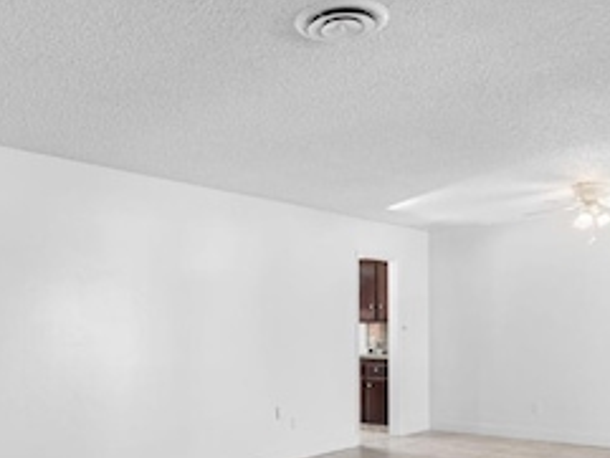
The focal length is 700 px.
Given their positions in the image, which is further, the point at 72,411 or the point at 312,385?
the point at 312,385

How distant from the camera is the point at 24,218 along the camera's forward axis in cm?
500

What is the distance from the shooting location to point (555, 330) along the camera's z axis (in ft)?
28.4

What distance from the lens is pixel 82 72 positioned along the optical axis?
11.7 feet

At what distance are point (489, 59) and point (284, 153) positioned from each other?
2015 millimetres

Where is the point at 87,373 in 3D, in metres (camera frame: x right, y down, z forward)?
(-1.73, 1.14, 5.24)

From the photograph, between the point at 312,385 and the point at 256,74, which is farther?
the point at 312,385

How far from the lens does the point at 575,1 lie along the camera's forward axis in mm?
3032

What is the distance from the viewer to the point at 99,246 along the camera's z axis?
5.51 metres

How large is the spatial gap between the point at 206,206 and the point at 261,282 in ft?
3.35

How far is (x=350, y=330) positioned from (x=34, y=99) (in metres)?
5.02

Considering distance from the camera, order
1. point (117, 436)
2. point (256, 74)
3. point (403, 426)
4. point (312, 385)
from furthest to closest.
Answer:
1. point (403, 426)
2. point (312, 385)
3. point (117, 436)
4. point (256, 74)

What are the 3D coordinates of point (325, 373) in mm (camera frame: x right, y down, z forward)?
(201, 1644, 7742)

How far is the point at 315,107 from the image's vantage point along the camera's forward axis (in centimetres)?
426

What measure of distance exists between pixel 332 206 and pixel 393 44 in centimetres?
433

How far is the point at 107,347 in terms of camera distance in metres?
5.43

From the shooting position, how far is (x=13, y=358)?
476 cm

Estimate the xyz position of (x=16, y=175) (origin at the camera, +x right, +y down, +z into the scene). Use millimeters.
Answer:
(-2120, -376, 4976)

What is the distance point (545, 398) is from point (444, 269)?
6.90 ft

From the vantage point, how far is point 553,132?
16.3 ft

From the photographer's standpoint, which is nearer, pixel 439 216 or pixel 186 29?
pixel 186 29

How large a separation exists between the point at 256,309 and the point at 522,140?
3.01 metres

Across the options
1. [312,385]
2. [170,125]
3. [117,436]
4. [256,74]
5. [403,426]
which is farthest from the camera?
[403,426]
